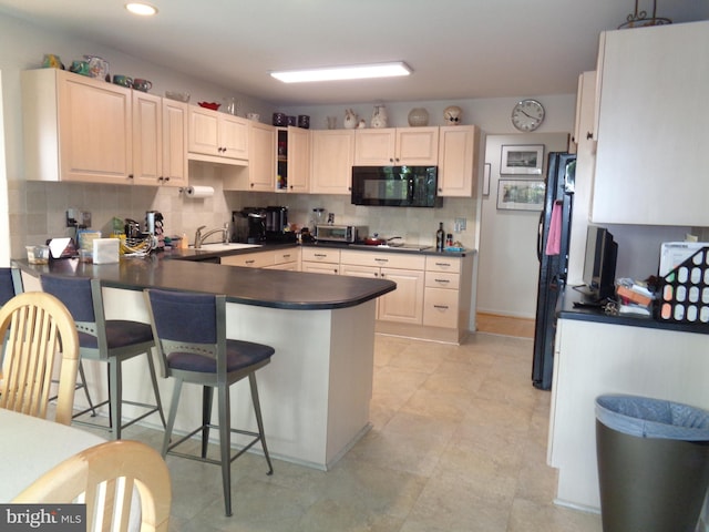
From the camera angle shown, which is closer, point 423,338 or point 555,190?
point 555,190

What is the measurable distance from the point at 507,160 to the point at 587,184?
3.02 meters

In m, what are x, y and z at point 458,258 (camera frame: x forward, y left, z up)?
(4.94, -1.00, 0.07)

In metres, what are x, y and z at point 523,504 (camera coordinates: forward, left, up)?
(2.33, -0.77, -1.09)

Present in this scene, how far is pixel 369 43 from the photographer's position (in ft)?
11.5

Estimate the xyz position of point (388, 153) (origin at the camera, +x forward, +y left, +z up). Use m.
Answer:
(5.39, -0.36, 1.19)

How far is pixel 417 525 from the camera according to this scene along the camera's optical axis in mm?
2137

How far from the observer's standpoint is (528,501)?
7.73 feet

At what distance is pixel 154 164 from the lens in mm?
3945

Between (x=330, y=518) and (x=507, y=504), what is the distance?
0.82m

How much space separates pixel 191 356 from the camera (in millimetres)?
2172

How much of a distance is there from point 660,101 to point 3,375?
106 inches

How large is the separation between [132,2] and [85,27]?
0.71m

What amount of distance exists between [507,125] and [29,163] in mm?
4217

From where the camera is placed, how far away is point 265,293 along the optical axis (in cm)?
243

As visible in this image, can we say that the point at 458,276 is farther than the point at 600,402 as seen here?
Yes

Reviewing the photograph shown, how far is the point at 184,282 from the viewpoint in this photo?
2.71 meters

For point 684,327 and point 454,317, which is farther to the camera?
point 454,317

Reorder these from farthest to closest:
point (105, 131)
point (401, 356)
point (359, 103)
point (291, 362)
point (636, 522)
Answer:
1. point (359, 103)
2. point (401, 356)
3. point (105, 131)
4. point (291, 362)
5. point (636, 522)

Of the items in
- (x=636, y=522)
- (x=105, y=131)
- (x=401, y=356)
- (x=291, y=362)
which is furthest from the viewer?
(x=401, y=356)

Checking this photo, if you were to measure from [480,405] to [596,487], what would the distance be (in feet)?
4.06

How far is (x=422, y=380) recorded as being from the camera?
3.95m

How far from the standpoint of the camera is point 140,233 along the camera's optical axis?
13.3 feet
